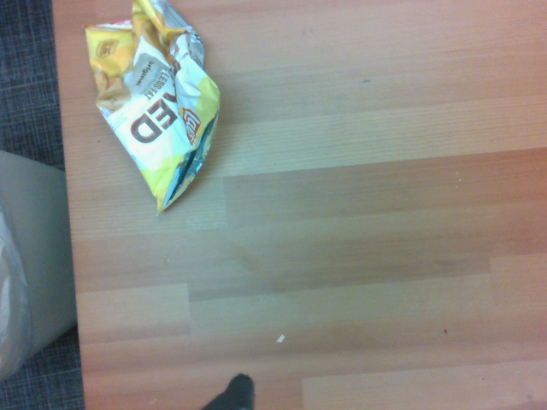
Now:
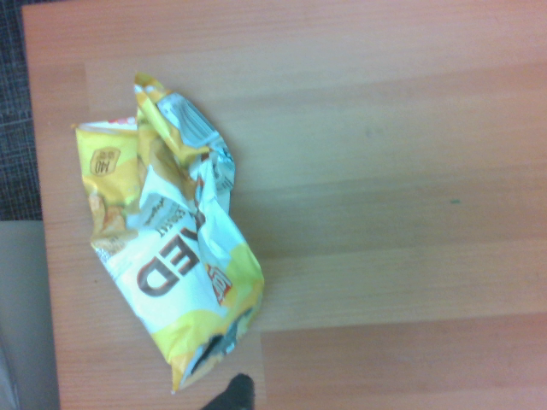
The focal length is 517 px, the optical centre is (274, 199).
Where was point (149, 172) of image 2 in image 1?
[140, 41]
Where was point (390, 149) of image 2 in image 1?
[317, 43]
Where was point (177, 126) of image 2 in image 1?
[161, 13]
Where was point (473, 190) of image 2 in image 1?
[377, 72]
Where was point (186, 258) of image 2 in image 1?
[167, 116]
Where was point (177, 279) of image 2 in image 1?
[160, 132]
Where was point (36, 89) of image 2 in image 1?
[57, 0]
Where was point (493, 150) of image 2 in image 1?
[391, 43]
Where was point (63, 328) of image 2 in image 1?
[74, 176]
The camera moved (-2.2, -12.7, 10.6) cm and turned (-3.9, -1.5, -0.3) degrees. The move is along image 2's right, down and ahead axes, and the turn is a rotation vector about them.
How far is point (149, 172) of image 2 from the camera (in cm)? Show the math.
In image 1: (140, 41)
Lens distortion: small
Corrected for the turn = (140, 41) rotated by (3.9, 1.5, 0.3) degrees = (152, 2)
Shift in y = 2 - 172 = -170 px
Pixels from centre = 2 - 199 = -197 px
Depth = (focal length * move down - pixels from centre * move ahead) / shift = (517 * (-12.7) - (-197) * 10.6) / (-170) = (-6565.9 - (-2088.2)) / (-170) = -4477.7 / (-170) = 26.3 cm
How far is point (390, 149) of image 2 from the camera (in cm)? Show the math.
In image 1: (317, 43)
Lens distortion: small
Corrected for the turn = (317, 43) rotated by (3.9, 1.5, 0.3) degrees = (333, 4)
Shift in y = 4 - 149 = -145 px
Pixels from centre = 4 - 199 = -195 px
Depth = (focal length * move down - pixels from centre * move ahead) / shift = (517 * (-12.7) - (-195) * 10.6) / (-145) = (-6565.9 - (-2067)) / (-145) = -4498.9 / (-145) = 31.0 cm
